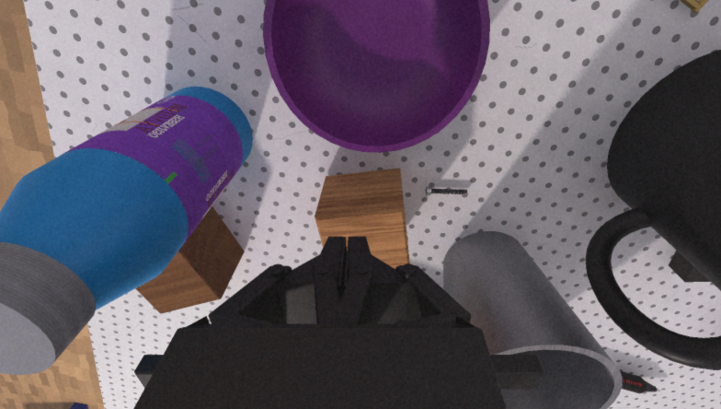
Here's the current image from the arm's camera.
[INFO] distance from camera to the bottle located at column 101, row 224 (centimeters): 9.1
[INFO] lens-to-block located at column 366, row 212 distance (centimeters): 14.9
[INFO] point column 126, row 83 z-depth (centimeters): 16.3
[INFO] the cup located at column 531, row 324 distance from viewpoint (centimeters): 13.4
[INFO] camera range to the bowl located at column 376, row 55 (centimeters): 14.7
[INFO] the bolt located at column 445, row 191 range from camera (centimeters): 18.2
